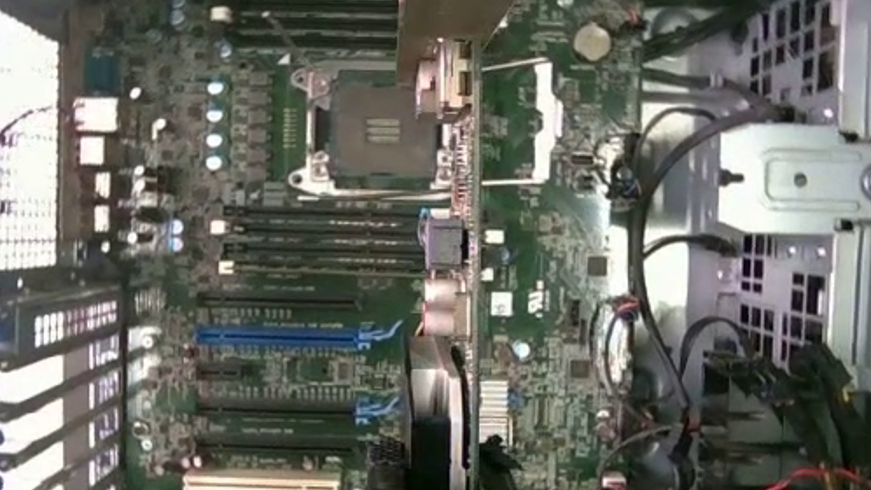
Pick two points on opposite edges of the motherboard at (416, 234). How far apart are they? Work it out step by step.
True span ≈ 27.4 cm
Opposite edges: (126, 259), (614, 218)
Apparent span = √((614 − 126)² + (259 − 218)²) = 490 px
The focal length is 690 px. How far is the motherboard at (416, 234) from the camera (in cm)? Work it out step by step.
Distance from the camera = focal length × true span / apparent span = 690 × 27.4 / 490 = 38.6 cm
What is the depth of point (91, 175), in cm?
36.8
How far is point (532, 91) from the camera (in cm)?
38.1
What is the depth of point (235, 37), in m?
0.38
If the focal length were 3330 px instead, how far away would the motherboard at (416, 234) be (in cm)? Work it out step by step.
Distance from the camera = focal length × true span / apparent span = 3330 × 27.4 / 490 = 186.2 cm
